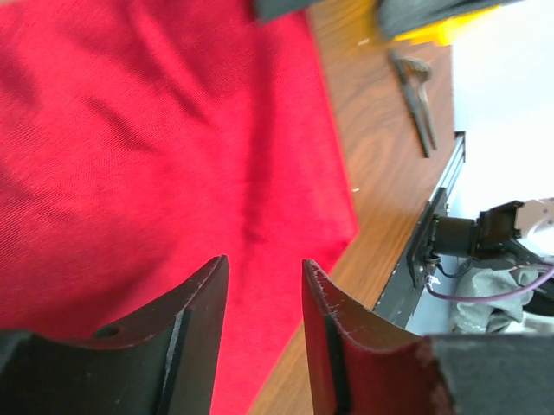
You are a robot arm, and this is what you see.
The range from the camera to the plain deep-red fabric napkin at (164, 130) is 0.161 m.
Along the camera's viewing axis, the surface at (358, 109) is 0.324 m out.
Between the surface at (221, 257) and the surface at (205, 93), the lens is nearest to the surface at (221, 257).
